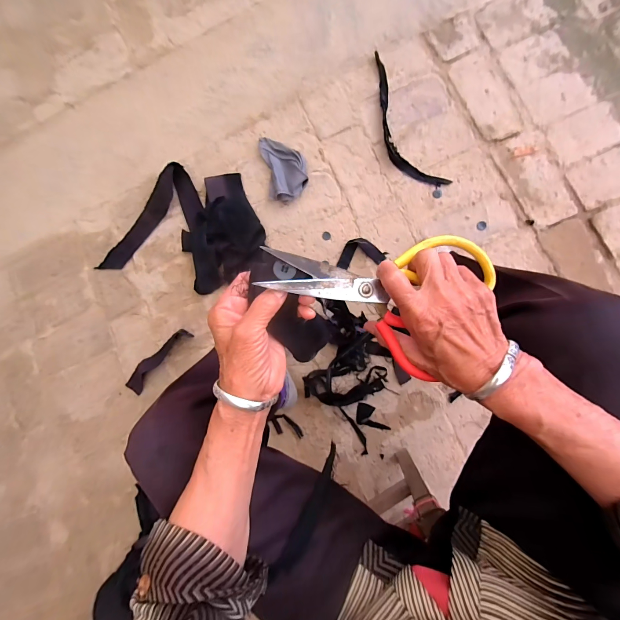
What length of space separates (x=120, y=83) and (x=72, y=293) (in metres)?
0.639

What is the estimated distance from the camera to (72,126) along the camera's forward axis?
88.7 centimetres

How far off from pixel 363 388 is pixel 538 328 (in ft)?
1.561

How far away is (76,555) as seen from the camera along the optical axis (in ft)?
2.599

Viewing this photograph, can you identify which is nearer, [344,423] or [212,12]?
[344,423]

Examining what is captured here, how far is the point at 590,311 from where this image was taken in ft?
0.868

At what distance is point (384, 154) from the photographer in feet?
2.516

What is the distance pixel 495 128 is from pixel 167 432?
0.935m

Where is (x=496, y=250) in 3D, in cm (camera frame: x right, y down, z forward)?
(44.5, -14.1, 71.3)

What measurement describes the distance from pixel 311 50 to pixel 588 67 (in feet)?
2.263

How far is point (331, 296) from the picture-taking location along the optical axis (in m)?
0.271

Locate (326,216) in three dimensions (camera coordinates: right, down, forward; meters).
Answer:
(0.043, -0.244, 0.774)

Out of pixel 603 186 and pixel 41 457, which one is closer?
pixel 603 186

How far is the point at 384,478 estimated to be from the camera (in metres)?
0.707

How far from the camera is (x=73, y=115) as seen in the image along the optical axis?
0.890 meters

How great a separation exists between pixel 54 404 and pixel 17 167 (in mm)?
727

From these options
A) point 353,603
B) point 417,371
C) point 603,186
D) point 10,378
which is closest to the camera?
point 417,371

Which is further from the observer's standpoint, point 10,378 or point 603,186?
point 10,378

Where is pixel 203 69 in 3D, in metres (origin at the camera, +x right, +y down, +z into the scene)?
(-0.305, -0.692, 0.857)

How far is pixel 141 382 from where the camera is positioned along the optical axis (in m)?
0.794

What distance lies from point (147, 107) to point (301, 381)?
0.897 metres

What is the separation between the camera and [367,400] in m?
0.730

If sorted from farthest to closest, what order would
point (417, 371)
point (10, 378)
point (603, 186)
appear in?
point (10, 378)
point (603, 186)
point (417, 371)
